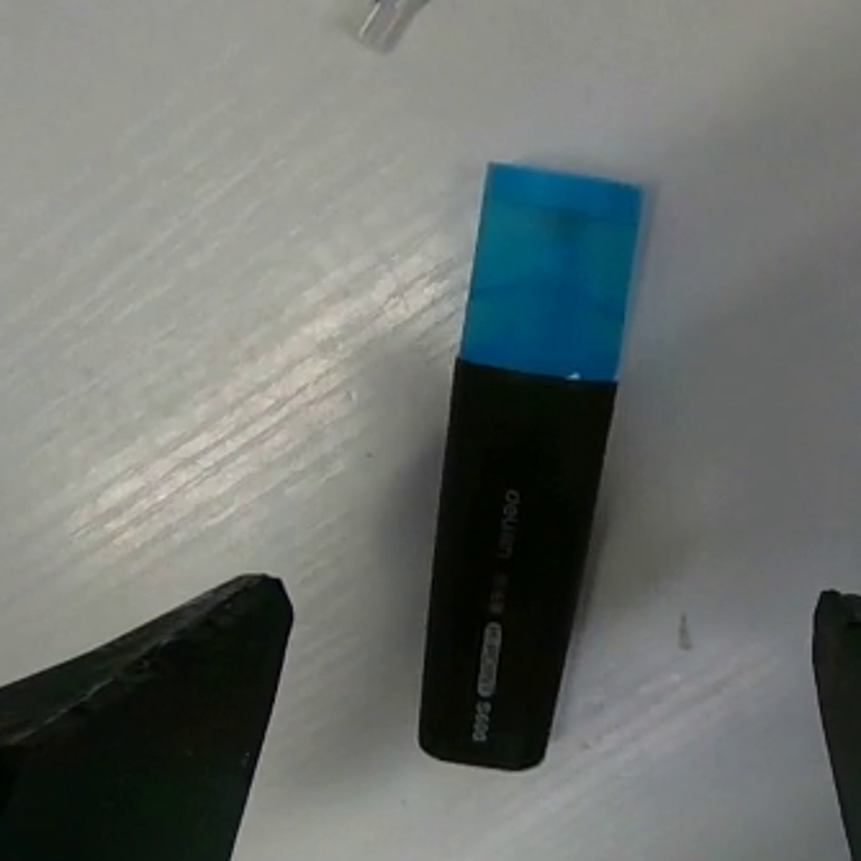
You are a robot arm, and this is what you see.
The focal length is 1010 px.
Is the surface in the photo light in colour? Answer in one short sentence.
Yes, the surface is a pale whitish grey.
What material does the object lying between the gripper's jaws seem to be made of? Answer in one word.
Plastic
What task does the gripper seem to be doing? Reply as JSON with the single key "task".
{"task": "reaching to pick up an object from the table"}
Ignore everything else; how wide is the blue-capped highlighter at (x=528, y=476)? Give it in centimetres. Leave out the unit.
2.7
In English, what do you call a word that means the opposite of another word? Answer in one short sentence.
It is called an antonym.
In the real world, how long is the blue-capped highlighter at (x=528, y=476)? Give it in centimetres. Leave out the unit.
10.4
